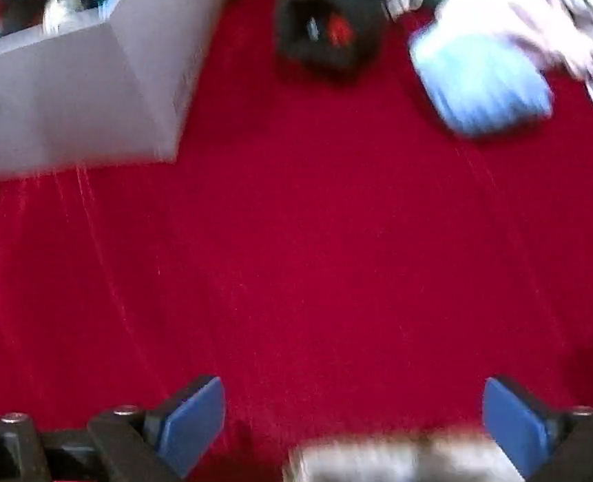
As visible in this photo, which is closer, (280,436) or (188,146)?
(280,436)

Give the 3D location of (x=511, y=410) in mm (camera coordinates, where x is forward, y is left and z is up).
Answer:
(102, -47, -37)

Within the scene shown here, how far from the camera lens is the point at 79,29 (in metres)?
0.224

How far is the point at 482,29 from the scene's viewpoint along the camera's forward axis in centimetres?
29.7

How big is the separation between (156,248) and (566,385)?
0.224 meters

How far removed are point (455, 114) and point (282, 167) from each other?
0.346 feet

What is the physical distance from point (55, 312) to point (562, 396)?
10.51 inches

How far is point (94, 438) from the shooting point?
86mm

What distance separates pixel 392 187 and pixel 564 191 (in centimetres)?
10.1

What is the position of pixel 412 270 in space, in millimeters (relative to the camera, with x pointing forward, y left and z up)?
(253, -58, -14)

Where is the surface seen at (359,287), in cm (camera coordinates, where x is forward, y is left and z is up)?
(25.2, -3.1, -2.3)

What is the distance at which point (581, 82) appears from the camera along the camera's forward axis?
1.038ft

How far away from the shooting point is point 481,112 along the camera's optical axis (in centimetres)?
28.1

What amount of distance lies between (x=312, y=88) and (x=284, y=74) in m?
0.026

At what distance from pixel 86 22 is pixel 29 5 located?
0.333 ft

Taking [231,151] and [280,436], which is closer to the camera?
[280,436]

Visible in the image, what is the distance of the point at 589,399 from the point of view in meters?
0.204

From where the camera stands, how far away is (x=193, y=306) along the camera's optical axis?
0.258 metres

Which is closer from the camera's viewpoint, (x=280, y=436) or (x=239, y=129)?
(x=280, y=436)

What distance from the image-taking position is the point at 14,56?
0.746 ft

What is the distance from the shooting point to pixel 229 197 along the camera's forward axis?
29.2 cm
